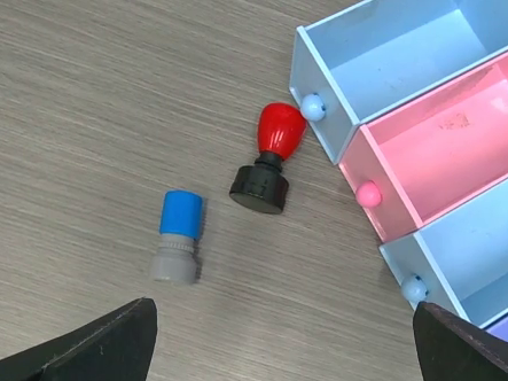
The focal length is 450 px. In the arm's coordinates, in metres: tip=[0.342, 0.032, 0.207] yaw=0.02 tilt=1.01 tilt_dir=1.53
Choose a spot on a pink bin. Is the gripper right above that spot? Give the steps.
Pink bin: at (432, 154)
Spot straight below the gripper: (261, 310)
Error right in the picture ≈ 0.136 m
Error up in the picture ≈ 0.125 m
Picture right, in the arm's axes = (cos(yaw), sin(yaw)) = (cos(0.02), sin(0.02)) = (1.000, 0.020)
Picture up, in the arm's axes = (-sin(yaw), cos(yaw)) = (-0.020, 1.000)
Move = error right × picture right + error up × picture up = 0.136 × (1.000, 0.020) + 0.125 × (-0.020, 1.000) = (0.134, 0.128) m
Target = tip + move = (0.342, 0.032) + (0.134, 0.128) = (0.476, 0.160) m
Distance to move = √(0.134² + 0.128²) = 0.185 m
Lined up (within 0.02 m)? 0.185 ≥ 0.02, so no
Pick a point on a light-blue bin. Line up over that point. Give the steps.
Light-blue bin: at (486, 257)
Spot straight below the gripper: (261, 310)
Error right in the picture ≈ 0.180 m
Error up in the picture ≈ 0.043 m
Picture right, in the arm's axes = (cos(yaw), sin(yaw)) = (cos(0.02), sin(0.02)) = (1.000, 0.020)
Picture up, in the arm's axes = (-sin(yaw), cos(yaw)) = (-0.020, 1.000)
Move = error right × picture right + error up × picture up = 0.180 × (1.000, 0.020) + 0.043 × (-0.020, 1.000) = (0.179, 0.047) m
Target = tip + move = (0.342, 0.032) + (0.179, 0.047) = (0.521, 0.079) m
Distance to move = √(0.179² + 0.047²) = 0.185 m
Lined up already (within 0.02 m)? 0.185 ≥ 0.02, so no
